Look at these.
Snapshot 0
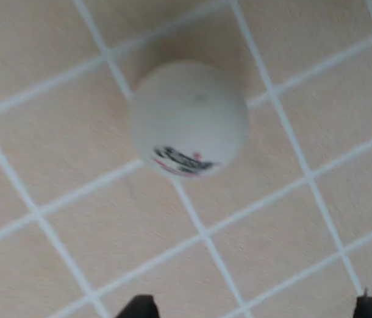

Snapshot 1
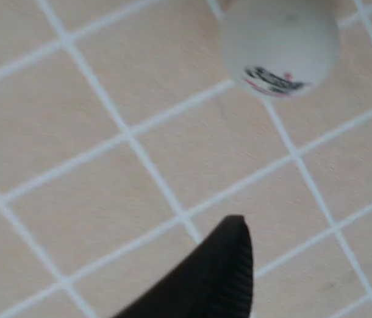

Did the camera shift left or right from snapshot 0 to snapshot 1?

left

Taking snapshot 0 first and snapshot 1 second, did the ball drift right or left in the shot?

right

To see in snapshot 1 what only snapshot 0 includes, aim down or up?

up

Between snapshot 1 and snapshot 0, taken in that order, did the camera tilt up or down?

up

